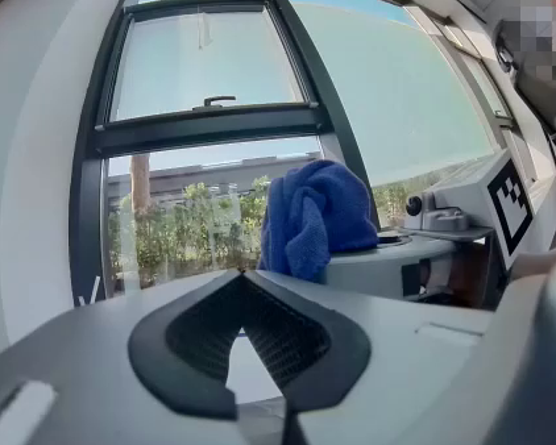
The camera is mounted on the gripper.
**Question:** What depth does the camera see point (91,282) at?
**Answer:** ~18.5 inches

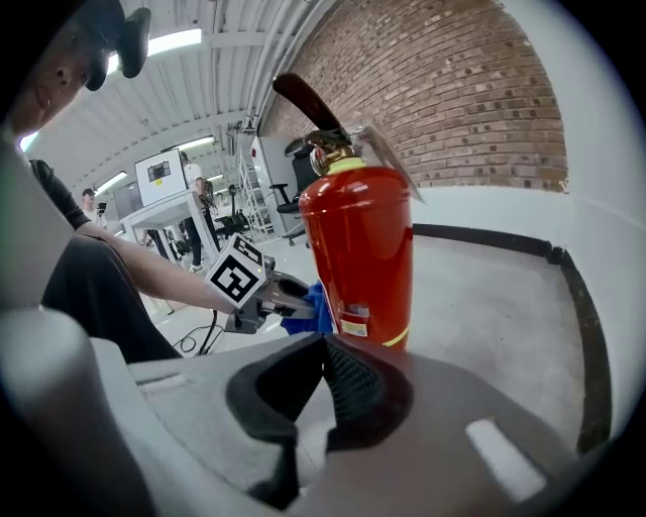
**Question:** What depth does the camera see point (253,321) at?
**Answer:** ~8.4 inches

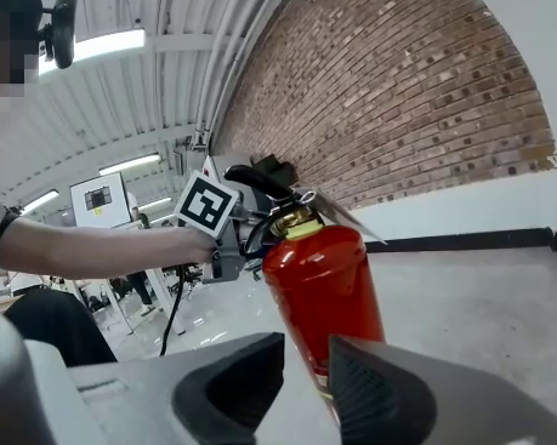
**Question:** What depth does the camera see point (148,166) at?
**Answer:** ~163.7 inches

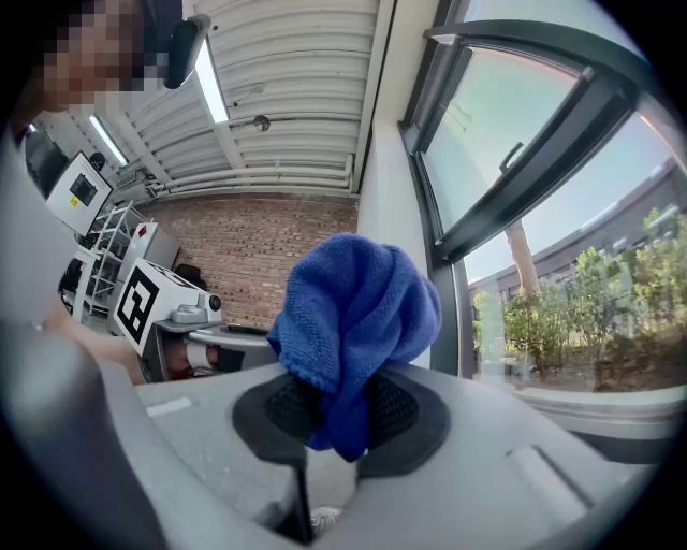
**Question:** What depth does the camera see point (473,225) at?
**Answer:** ~19.7 inches

